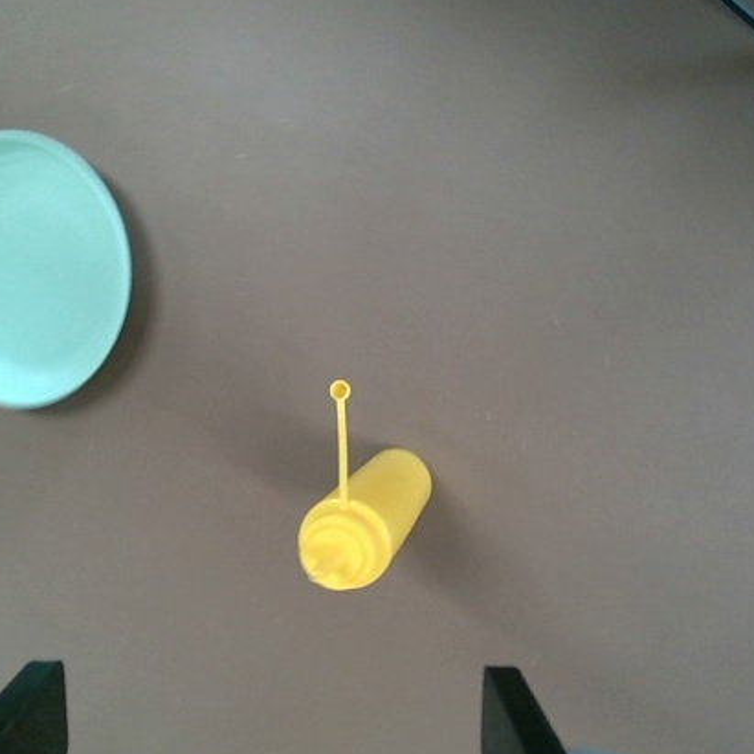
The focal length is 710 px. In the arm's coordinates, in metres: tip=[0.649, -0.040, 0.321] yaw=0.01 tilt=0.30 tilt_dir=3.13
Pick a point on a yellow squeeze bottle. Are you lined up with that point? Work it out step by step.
Yellow squeeze bottle: pixel (353, 531)
Spot straight below the gripper: (451, 459)
Offset right in the picture: about -0.030 m
Offset up in the picture: about -0.013 m
Picture right, in the arm's axes = (cos(yaw), sin(yaw)) = (cos(0.01), sin(0.01)) = (1.000, 0.010)
Picture up, in the arm's axes = (-sin(yaw), cos(yaw)) = (-0.010, 1.000)
Move = offset right * picture right + offset up * picture up = -0.030 * (1.000, 0.010) + (-0.013) * (-0.010, 1.000) = (-0.030, -0.013) m
Goal = tip + move = (0.649, -0.040) + (-0.030, -0.013) = (0.619, -0.053) m
Length of the move = sqrt((-0.030)^2 + (-0.013)^2) = 0.033 m
Lined up (within 0.02 m)? 0.033 >= 0.02, so no
